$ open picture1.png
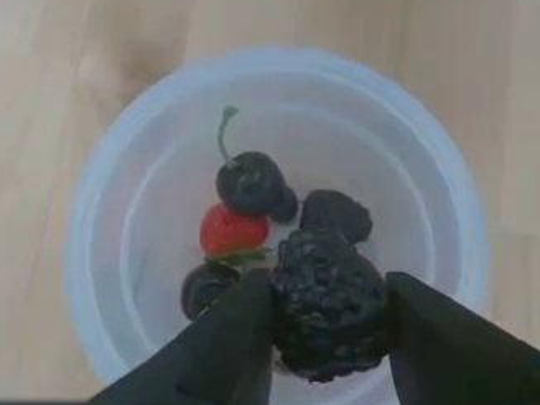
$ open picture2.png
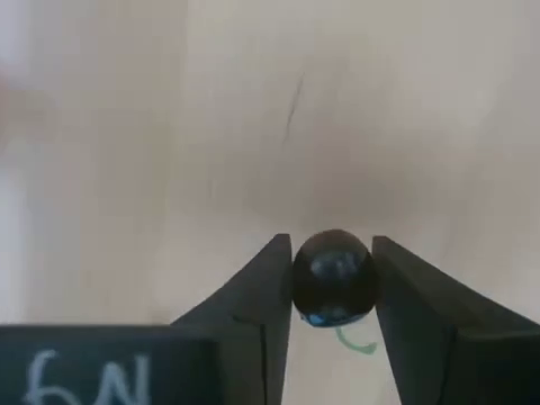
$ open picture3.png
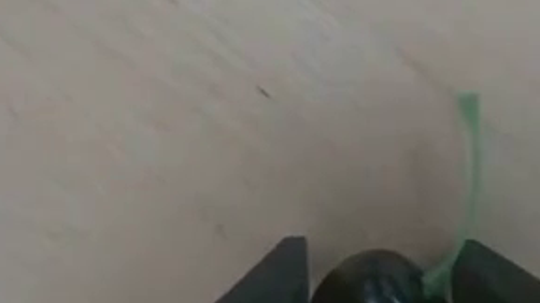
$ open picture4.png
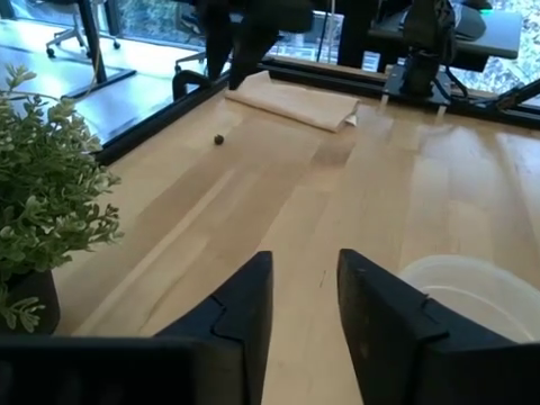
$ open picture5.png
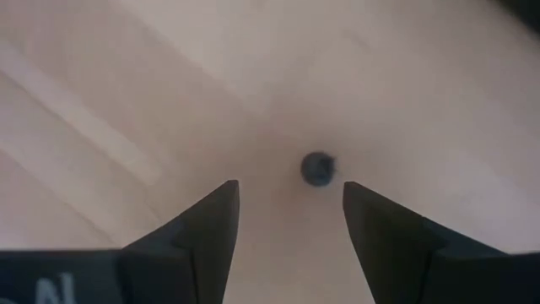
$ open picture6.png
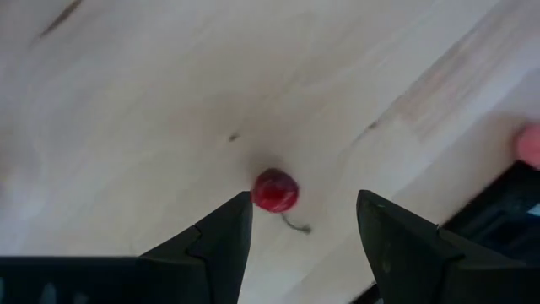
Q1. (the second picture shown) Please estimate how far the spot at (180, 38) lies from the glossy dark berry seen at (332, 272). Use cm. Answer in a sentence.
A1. The spot at (180, 38) and the glossy dark berry seen at (332, 272) are 7.8 cm apart.

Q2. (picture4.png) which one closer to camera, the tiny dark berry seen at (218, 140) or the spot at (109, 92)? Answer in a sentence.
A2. Comparing the tiny dark berry seen at (218, 140) and the spot at (109, 92), the smaller distance from the camera belongs to the tiny dark berry seen at (218, 140).

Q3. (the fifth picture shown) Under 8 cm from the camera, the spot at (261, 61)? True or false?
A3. False

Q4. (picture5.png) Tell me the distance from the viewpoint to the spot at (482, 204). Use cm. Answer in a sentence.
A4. Looking through the camera, the spot at (482, 204) is about 11.7 cm away.

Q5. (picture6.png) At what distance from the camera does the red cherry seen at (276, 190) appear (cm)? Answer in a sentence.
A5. The red cherry seen at (276, 190) sits 14.1 cm from the camera.

